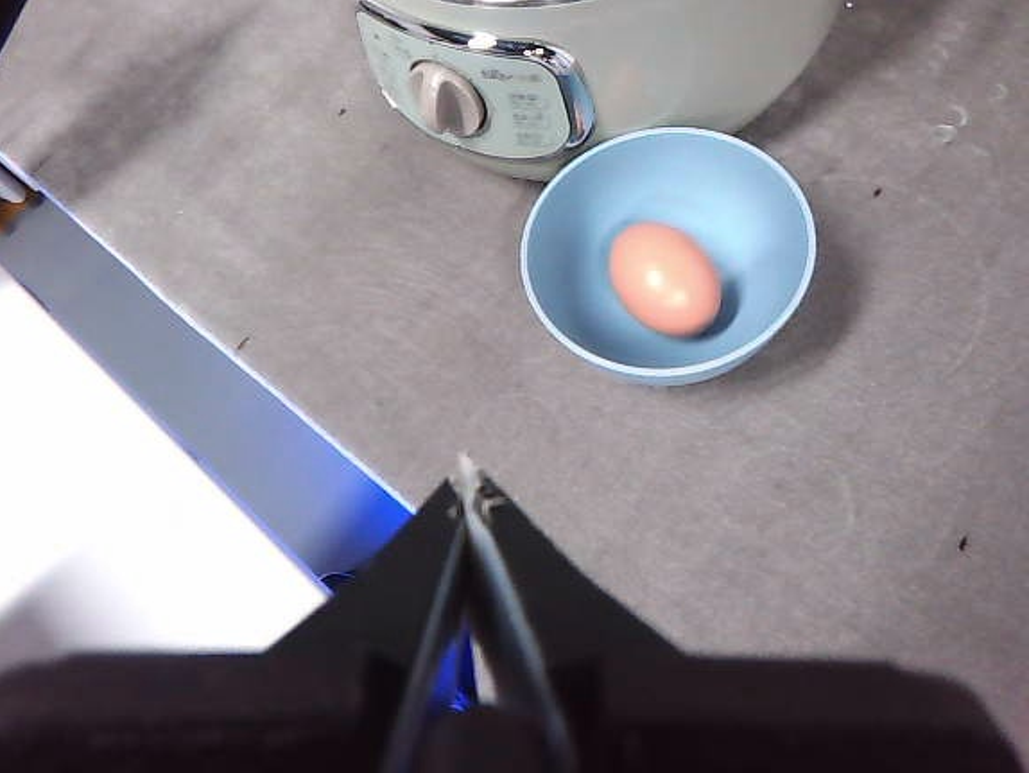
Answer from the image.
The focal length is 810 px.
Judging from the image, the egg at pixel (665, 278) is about 5.8 cm long.
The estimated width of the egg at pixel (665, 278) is 4.1 cm.
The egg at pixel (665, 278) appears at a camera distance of 35.0 cm.
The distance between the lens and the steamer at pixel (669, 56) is 33.0 cm.
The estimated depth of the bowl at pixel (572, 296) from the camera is 37.4 cm.
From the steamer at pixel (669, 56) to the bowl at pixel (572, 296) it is 11.0 cm.
